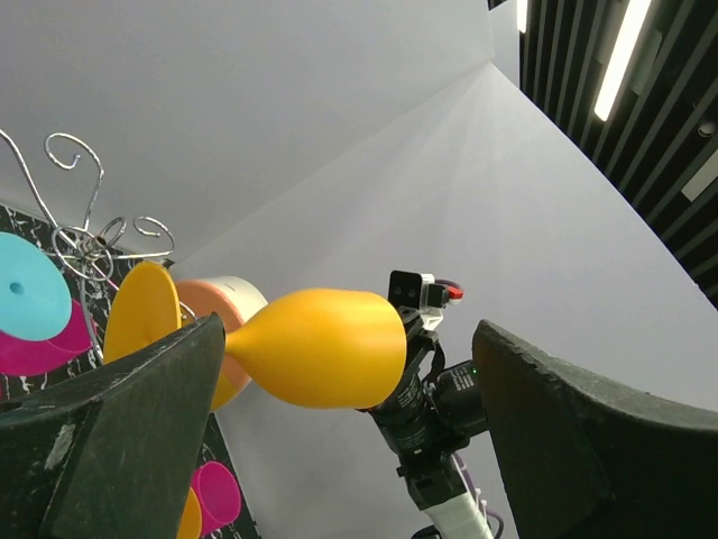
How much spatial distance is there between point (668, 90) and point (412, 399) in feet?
9.77

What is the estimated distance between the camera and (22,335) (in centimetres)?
26.0

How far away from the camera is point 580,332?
785mm

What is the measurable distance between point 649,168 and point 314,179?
2.87 metres

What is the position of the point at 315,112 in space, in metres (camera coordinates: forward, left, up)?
(0.953, 0.077, 0.347)

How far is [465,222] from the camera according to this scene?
0.92 m

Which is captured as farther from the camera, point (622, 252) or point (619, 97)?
point (619, 97)

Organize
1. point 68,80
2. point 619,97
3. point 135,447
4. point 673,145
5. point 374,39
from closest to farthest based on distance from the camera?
point 135,447 → point 68,80 → point 374,39 → point 673,145 → point 619,97

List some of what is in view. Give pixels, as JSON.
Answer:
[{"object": "yellow glass", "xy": [325, 348]}]

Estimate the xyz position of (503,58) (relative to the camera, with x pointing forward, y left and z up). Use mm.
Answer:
(1476, -515, 723)

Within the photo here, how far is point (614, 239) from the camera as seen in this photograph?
2.624ft

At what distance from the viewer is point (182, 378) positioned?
0.12 m

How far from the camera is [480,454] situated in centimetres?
80.7

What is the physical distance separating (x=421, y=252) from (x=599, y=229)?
0.34 m

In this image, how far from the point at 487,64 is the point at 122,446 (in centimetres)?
111.7

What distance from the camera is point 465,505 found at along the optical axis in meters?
0.47

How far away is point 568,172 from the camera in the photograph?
2.824ft

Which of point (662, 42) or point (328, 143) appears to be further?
point (662, 42)
